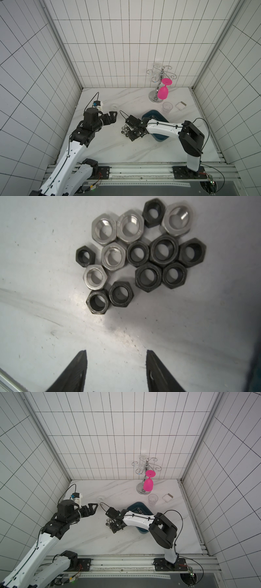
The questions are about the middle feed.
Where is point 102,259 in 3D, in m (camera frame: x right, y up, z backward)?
(-0.028, 0.032, -0.105)

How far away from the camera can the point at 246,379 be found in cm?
12.8

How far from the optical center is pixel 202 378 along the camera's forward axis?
13.0cm

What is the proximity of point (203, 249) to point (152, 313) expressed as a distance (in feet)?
0.227

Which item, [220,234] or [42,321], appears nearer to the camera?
[220,234]

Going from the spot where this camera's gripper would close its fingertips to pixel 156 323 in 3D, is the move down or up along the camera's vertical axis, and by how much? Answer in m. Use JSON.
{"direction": "up", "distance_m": 0.021}

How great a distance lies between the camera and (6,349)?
0.137 m

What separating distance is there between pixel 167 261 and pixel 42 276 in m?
0.137

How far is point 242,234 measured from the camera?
0.351 ft

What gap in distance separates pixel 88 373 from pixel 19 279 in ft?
0.461

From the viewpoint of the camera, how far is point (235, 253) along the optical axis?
110mm

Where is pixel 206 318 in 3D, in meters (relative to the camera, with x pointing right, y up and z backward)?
(0.075, -0.022, -0.120)

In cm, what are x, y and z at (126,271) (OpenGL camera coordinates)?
(-0.4, 2.2, -11.6)

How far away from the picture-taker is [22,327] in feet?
0.427

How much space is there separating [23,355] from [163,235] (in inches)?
8.75

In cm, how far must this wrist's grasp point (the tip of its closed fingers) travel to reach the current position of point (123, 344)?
3.3

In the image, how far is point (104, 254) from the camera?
106 millimetres

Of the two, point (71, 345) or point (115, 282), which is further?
point (71, 345)

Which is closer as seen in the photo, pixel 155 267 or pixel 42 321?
pixel 155 267

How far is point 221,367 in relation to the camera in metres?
0.127

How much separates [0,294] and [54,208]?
0.124 metres

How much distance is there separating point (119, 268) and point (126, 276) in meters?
0.012

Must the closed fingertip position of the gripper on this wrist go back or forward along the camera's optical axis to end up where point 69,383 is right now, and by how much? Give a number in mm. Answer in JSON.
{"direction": "back", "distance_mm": 36}

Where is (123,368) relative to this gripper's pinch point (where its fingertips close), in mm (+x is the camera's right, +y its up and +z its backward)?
(2, -34, -38)

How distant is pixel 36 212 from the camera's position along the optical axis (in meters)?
0.107
